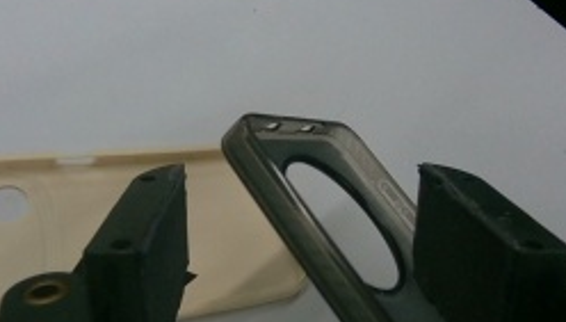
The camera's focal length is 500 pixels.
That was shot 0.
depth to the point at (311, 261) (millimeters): 123
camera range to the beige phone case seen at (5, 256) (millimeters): 198
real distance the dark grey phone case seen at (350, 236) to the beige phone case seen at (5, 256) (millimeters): 161
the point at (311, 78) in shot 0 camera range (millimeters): 310
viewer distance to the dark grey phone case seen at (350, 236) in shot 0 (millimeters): 259
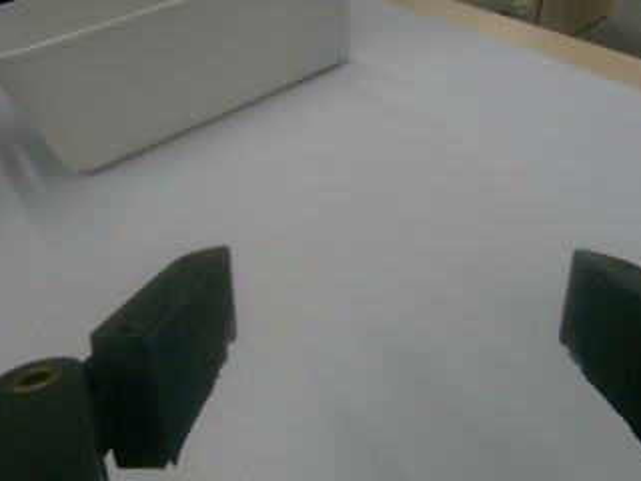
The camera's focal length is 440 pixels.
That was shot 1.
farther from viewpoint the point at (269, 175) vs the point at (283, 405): point at (269, 175)
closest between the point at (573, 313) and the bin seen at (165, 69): point at (573, 313)
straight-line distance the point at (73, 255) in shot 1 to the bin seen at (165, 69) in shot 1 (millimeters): 143
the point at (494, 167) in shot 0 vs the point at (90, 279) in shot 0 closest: point at (90, 279) in shot 0
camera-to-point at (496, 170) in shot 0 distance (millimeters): 319
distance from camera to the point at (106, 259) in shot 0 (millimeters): 68
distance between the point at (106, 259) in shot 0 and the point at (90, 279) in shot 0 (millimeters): 4
